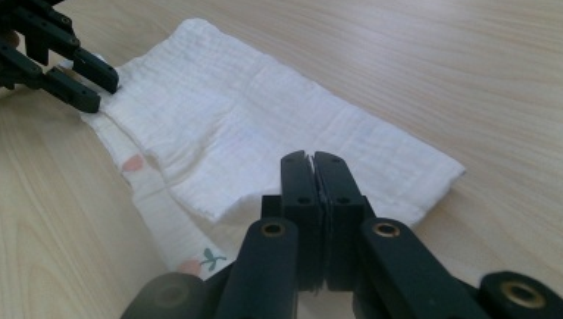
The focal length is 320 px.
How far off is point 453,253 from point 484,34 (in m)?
0.182

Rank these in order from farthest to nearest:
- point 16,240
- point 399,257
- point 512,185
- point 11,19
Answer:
1. point 11,19
2. point 16,240
3. point 512,185
4. point 399,257

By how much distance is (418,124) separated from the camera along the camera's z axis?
0.199m

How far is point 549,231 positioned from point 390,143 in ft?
0.274

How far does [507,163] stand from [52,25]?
1.125 ft

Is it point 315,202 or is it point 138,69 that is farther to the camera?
point 138,69

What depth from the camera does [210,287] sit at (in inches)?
2.25

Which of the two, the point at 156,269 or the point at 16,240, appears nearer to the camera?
the point at 156,269

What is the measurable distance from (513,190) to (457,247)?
45 millimetres

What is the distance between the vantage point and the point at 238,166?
20.3cm

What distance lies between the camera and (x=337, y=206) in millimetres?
77

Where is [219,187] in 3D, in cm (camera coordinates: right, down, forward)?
(-3.8, 1.7, 19.5)

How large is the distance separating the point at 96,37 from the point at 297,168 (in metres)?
0.380

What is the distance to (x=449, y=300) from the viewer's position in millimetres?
49

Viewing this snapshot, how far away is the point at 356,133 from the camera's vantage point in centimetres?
19.9

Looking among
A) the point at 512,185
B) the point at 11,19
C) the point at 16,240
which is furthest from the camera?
the point at 11,19

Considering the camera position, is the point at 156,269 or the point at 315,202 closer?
the point at 315,202

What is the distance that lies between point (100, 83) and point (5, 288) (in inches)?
6.66

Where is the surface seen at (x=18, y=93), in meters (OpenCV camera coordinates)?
(-0.269, -0.068, 0.324)

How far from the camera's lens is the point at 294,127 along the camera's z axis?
0.713 ft

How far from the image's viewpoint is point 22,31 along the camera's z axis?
0.842 ft

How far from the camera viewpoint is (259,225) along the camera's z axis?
7.1cm

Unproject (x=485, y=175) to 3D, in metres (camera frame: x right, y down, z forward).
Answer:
(0.109, 0.009, 0.169)
